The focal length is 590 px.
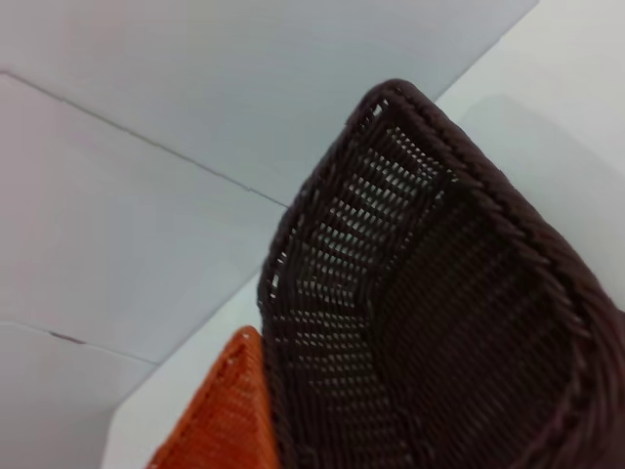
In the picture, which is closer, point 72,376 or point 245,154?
point 245,154

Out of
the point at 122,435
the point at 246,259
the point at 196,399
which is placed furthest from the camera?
the point at 122,435

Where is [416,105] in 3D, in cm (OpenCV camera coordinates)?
(6.0, -8.1, 36.6)

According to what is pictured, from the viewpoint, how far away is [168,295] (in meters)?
0.76

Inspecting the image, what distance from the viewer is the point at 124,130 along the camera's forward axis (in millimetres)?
557

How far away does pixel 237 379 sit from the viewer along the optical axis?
479 millimetres

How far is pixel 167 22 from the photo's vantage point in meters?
0.47

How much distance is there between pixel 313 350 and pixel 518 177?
0.605 feet

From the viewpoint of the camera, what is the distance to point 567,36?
0.42 metres

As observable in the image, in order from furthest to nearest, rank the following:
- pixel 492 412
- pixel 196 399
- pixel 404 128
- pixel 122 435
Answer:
pixel 122 435 > pixel 196 399 > pixel 404 128 > pixel 492 412

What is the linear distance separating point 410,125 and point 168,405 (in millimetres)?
582

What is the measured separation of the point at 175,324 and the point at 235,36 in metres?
0.45

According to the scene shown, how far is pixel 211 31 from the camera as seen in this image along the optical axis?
0.48 meters

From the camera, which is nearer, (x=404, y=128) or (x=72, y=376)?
(x=404, y=128)

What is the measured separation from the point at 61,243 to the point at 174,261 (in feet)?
0.41

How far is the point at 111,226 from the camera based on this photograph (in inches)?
25.85

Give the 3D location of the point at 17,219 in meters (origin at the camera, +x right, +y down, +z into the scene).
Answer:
(-0.327, -0.018, 0.646)

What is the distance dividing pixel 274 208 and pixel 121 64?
213 mm

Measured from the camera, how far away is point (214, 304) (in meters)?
0.77

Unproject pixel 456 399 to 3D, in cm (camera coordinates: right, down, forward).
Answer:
(8.3, 9.9, 36.0)

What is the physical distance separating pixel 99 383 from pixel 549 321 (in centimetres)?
79.5

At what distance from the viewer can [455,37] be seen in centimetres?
48.9

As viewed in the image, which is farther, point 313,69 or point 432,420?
point 313,69
